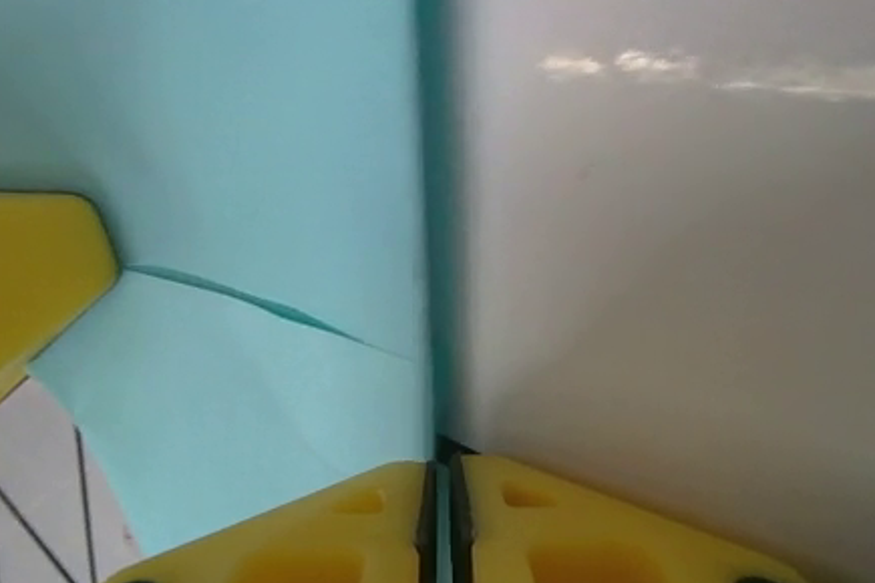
Input: Would the tool's pointing direction hit within 3cm of the thin paper seen at [188, 19]? True or false?
Output: false
Input: What's the approach-axis offset to the thin paper seen at [188, 19] from the fingertips?
Output: The thin paper seen at [188, 19]: 5cm.
